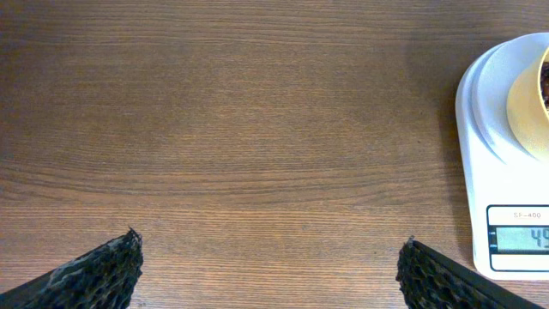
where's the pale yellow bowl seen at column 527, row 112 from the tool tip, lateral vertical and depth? 20.0 cm right, 0.7 cm up, 14.0 cm forward
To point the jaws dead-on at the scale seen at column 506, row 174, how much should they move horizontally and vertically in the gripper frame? 20.4 cm right, 5.0 cm down
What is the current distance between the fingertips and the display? 25.9 cm
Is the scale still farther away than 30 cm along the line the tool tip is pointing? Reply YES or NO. NO
